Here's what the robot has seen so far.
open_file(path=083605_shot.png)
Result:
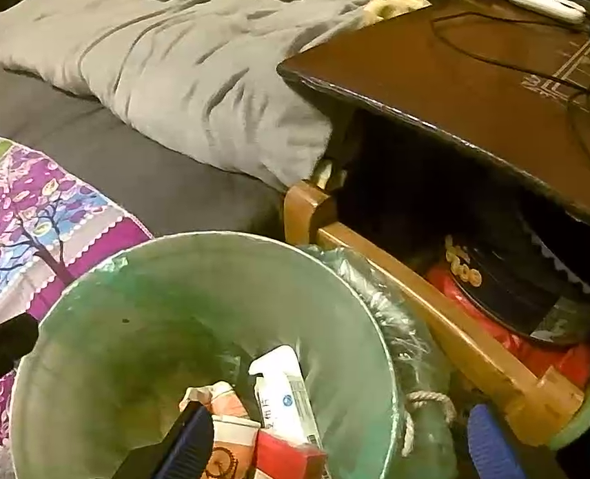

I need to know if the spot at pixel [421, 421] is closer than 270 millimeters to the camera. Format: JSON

{"answer": true}

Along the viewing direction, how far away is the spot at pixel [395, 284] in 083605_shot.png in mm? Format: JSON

{"answer_mm": 279}

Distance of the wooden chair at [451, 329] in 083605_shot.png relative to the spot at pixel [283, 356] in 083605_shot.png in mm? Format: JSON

{"answer_mm": 148}

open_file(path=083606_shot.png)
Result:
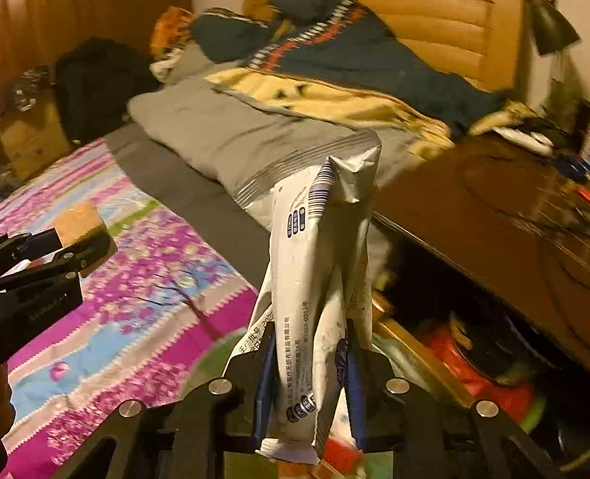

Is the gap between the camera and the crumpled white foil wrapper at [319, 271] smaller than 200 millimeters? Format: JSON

{"answer": true}

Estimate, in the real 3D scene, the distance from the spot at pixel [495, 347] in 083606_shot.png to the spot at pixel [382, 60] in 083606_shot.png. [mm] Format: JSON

{"answer_mm": 713}

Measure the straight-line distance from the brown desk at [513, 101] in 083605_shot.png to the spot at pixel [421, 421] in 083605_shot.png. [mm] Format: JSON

{"answer_mm": 274}

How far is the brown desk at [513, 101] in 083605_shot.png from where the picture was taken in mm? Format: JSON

{"answer_mm": 319}

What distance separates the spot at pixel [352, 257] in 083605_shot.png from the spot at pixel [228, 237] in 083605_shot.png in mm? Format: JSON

{"answer_mm": 87}

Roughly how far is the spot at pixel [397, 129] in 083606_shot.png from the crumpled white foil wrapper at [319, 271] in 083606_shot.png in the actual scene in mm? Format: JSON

{"answer_mm": 585}

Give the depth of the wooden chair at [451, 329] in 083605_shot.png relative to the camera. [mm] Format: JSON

{"answer_mm": 251}

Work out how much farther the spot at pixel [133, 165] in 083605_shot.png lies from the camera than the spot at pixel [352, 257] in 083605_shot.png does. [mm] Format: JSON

{"answer_mm": 171}

